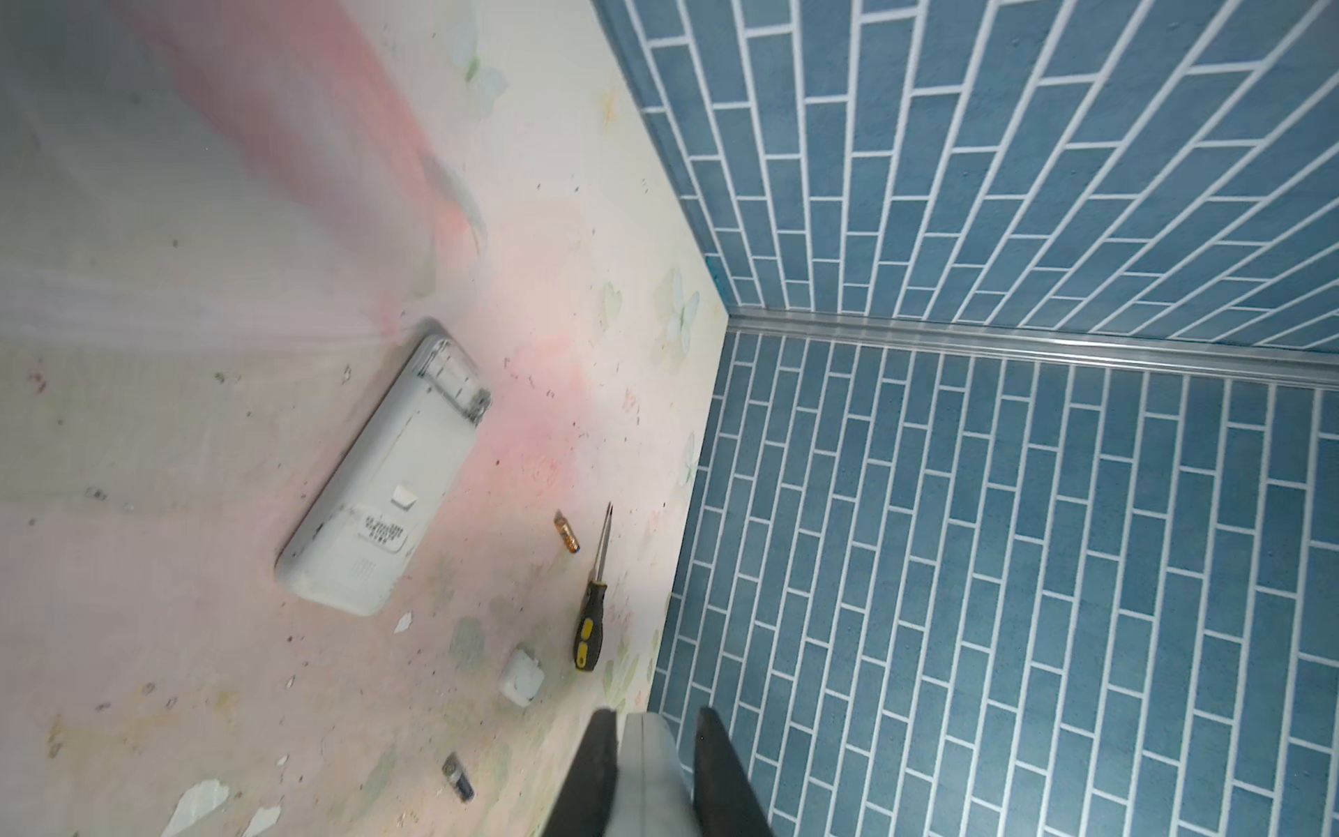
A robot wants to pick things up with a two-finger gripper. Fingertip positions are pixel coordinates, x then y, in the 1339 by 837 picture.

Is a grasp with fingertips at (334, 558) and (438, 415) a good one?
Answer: No

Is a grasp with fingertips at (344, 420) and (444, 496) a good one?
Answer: Yes

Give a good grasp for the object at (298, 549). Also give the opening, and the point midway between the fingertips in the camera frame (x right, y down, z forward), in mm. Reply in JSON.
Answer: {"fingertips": [[340, 416], [430, 530]], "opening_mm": 84, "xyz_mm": [-135, 11, 244]}

